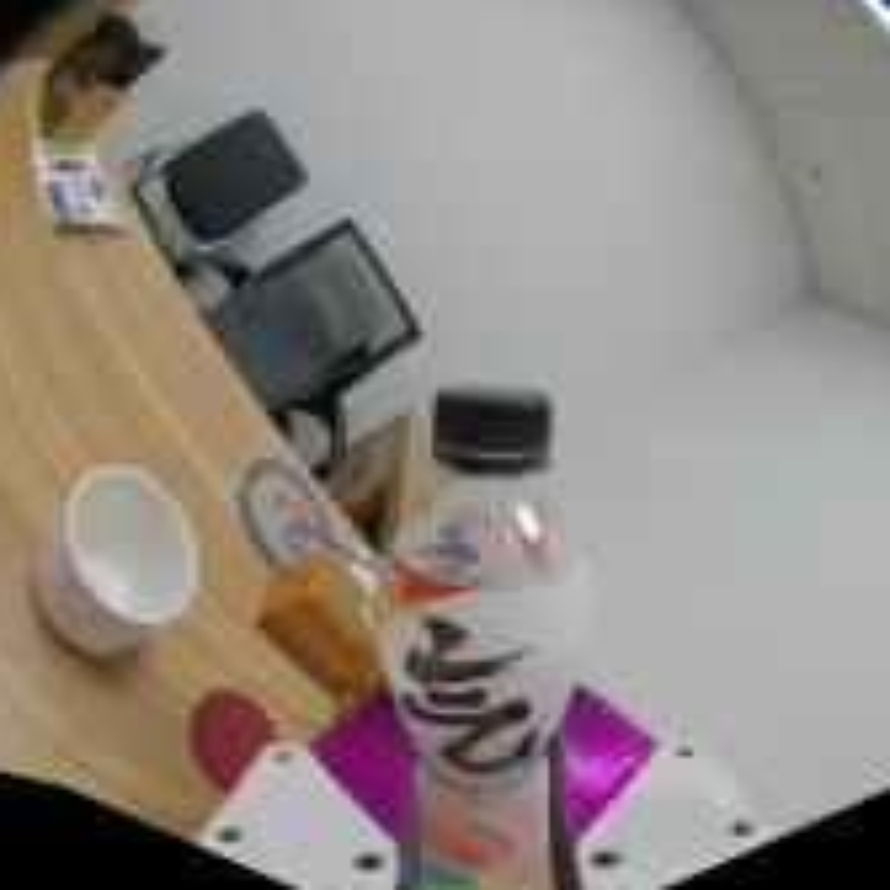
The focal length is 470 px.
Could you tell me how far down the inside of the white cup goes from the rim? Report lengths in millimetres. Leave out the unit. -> 78
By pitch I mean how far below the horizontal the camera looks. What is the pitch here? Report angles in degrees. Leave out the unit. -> 11
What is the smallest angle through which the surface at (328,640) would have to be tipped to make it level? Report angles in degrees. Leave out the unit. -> 87
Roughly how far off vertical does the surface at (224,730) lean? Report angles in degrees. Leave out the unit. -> 87
